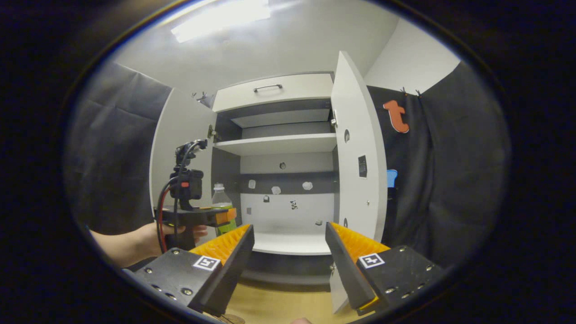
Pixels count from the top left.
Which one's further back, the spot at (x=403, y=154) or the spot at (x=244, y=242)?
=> spot at (x=403, y=154)
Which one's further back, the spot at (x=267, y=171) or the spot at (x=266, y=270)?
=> spot at (x=267, y=171)
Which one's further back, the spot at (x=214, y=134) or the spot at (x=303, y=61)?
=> spot at (x=303, y=61)
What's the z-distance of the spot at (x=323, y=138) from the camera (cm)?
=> 48.9
